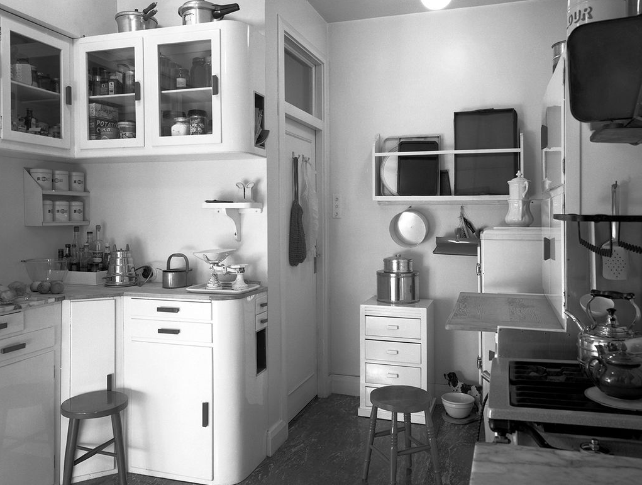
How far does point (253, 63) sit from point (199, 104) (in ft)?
1.17

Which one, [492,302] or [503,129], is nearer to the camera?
[492,302]

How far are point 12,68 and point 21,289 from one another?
1.08 m

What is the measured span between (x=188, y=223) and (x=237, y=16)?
3.98ft

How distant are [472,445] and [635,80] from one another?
251cm

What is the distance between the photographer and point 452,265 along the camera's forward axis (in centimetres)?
387

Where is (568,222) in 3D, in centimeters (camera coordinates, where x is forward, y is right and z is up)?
(193, 87, 7)

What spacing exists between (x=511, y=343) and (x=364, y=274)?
1.97 m

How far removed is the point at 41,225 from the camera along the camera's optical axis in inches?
125

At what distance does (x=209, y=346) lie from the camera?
273 centimetres

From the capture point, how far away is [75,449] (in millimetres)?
2607

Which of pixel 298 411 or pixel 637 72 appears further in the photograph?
pixel 298 411

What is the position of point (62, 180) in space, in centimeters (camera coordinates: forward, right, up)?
(328, -152, 37)

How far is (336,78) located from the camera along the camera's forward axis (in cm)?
409

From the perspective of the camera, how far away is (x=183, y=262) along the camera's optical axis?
10.8ft

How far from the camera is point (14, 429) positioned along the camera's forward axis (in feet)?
8.19

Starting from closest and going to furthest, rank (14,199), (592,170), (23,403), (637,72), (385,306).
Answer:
(637,72), (592,170), (23,403), (14,199), (385,306)

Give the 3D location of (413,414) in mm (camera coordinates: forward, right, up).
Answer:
(3568, 601, -1118)

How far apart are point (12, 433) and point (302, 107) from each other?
260 centimetres

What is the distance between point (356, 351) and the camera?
162 inches

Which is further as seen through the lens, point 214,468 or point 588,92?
point 214,468

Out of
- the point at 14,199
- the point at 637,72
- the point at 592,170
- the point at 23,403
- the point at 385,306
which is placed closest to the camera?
the point at 637,72

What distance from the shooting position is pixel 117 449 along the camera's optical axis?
2.62 metres
